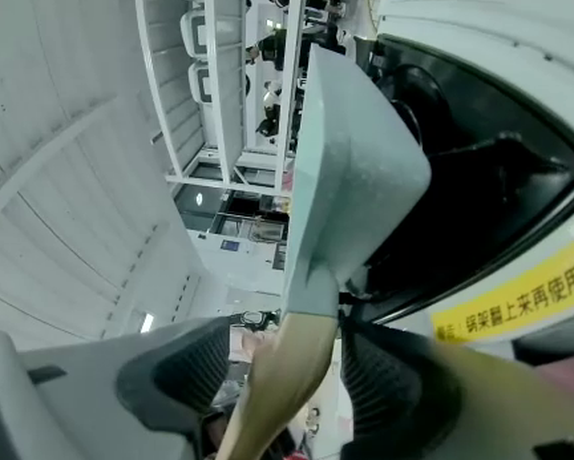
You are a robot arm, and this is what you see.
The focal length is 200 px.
* **closer one (the handle @ x=285, y=372, point x=197, y=63):** the handle @ x=285, y=372
